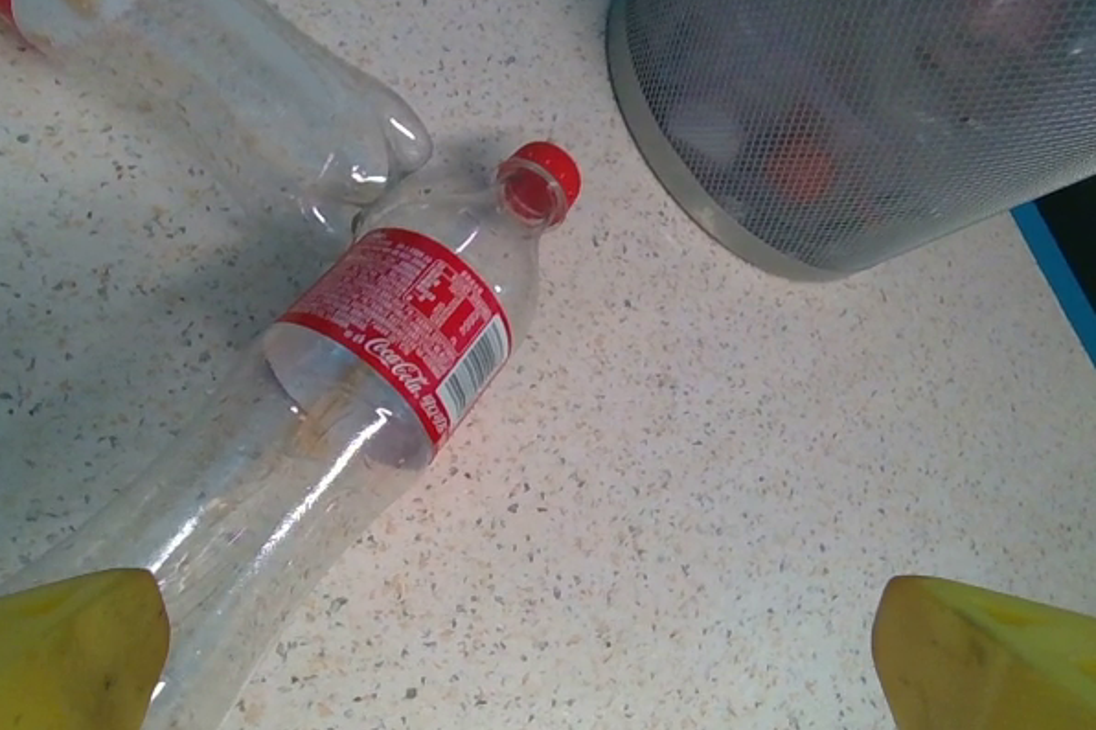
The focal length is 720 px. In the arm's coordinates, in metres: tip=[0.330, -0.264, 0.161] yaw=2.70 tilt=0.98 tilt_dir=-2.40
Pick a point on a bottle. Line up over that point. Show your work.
Bottle: pixel (350, 392)
Spot straight below the gripper: (281, 637)
Error right in the image: about -0.003 m
Error up in the image: about 0.057 m
Image right, in the arm's axes = (cos(yaw), sin(yaw)) = (cos(2.70), sin(2.70)) = (-0.904, 0.427)
Image up, in the arm's axes = (-sin(yaw), cos(yaw)) = (-0.427, -0.904)
Move = error right * image right + error up * image up = -0.003 * (-0.904, 0.427) + 0.057 * (-0.427, -0.904) = (-0.022, -0.053) m
Goal = tip + move = (0.330, -0.264) + (-0.022, -0.053) = (0.308, -0.317) m
Distance to move = sqrt((-0.022)^2 + (-0.053)^2) = 0.057 m
Lined up to begin with (within 0.02 m)? 0.057 >= 0.02, so no
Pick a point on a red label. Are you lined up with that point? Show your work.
Red label: pixel (403, 304)
Spot straight below the gripper: (281, 637)
Error right in the image: about 0.009 m
Error up in the image: about 0.085 m
Image right, in the arm's axes = (cos(yaw), sin(yaw)) = (cos(2.70), sin(2.70)) = (-0.904, 0.427)
Image up, in the arm's axes = (-sin(yaw), cos(yaw)) = (-0.427, -0.904)
Move = error right * image right + error up * image up = 0.009 * (-0.904, 0.427) + 0.085 * (-0.427, -0.904) = (-0.044, -0.073) m
Goal = tip + move = (0.330, -0.264) + (-0.044, -0.073) = (0.286, -0.337) m
Distance to move = sqrt((-0.044)^2 + (-0.073)^2) = 0.085 m
Lined up (within 0.02 m)? 0.085 >= 0.02, so no
